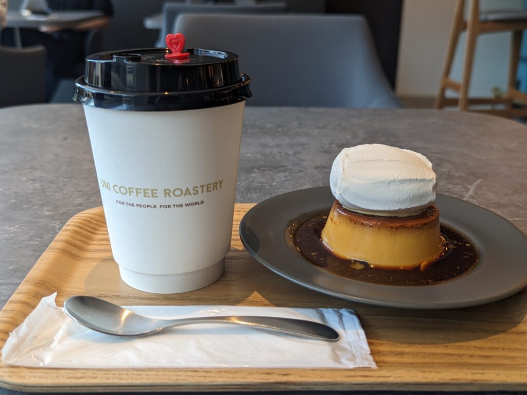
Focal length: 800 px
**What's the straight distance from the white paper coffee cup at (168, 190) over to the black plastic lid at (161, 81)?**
about 5.9 centimeters

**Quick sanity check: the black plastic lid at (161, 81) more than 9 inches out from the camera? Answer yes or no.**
yes

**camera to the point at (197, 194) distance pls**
about 43.7 centimeters

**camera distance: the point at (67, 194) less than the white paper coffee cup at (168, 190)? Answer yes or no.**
no

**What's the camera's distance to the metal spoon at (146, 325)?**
about 41.9 centimeters

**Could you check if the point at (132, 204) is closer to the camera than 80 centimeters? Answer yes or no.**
yes

